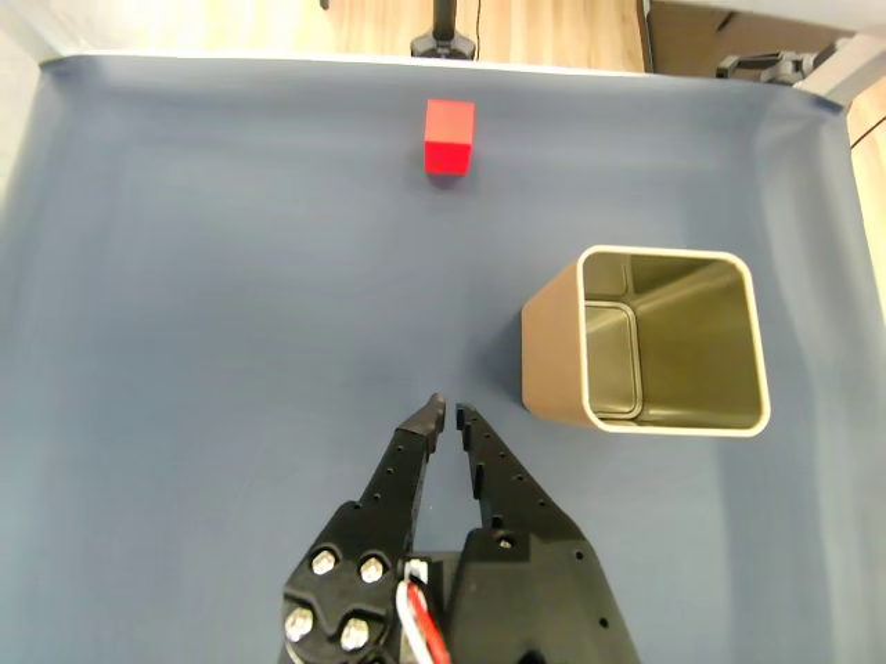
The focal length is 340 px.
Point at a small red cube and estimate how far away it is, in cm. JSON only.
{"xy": [447, 121], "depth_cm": 20.0}
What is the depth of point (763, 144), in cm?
24.1
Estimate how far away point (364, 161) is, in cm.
23.4
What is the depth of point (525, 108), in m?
0.237
